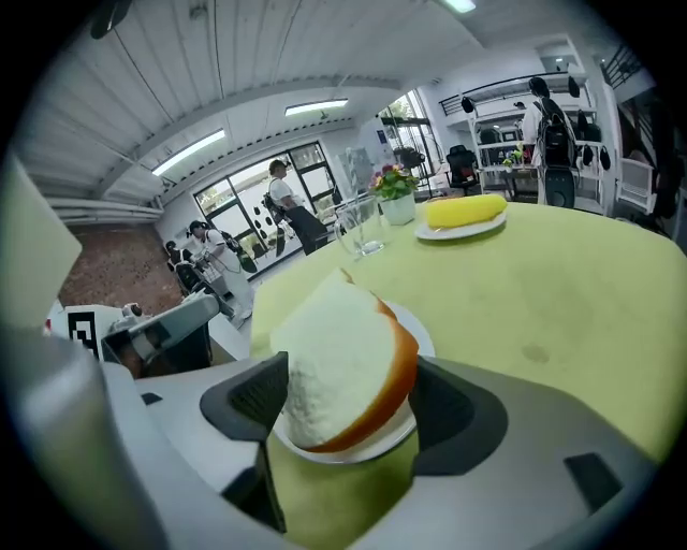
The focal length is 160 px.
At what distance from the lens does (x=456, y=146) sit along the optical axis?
84.47 inches

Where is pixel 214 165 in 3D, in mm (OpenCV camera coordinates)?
(-2913, -2452, 2560)

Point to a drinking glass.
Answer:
(361,225)

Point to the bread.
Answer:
(344, 360)

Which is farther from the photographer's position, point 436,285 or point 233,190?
point 233,190

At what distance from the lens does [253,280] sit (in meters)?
3.767

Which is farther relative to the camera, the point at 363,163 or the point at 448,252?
the point at 363,163

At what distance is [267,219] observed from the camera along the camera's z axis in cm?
385.1

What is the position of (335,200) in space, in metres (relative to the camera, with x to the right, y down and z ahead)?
(-0.180, -1.353, 2.704)

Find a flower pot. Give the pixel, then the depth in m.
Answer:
(395, 194), 0.340 m

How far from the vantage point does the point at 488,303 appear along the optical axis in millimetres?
122

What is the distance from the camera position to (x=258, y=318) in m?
0.286

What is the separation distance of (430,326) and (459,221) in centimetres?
22.6

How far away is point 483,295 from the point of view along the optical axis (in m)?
0.132

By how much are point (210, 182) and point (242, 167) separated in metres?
0.811

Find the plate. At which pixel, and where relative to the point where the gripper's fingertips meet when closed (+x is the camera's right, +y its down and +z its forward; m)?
[417,324], offset (0.072, -0.009, 0.030)

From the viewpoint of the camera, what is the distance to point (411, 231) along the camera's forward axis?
0.334m

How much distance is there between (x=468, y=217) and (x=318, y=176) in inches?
181.11

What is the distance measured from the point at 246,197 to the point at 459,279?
15.040ft

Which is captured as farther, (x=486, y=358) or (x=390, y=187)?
(x=390, y=187)

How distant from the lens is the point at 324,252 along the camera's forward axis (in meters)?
0.443
